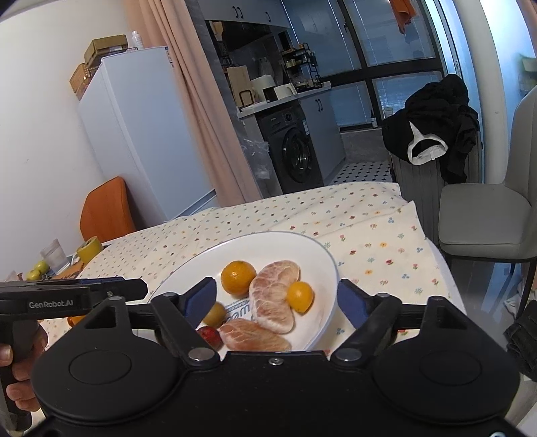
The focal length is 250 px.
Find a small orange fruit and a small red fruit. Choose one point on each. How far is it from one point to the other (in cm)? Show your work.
Small orange fruit: pixel (237, 275), depth ≈ 24.5 cm
Small red fruit: pixel (209, 334), depth ≈ 20.4 cm
Offset across the image ≈ 5.2 cm
Depth offset = 24.5 - 20.4 = 4.1 cm
Straight-line distance = √(offset across the image² + depth offset²) = √(5.2² + 4.1²) = 6.6 cm
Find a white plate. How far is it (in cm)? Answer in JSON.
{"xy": [260, 249], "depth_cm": 29.2}
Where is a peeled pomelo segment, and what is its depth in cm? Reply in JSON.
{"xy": [239, 334], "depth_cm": 19.0}
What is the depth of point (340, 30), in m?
1.982
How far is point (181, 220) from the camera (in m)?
0.564
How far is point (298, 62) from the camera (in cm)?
230.5
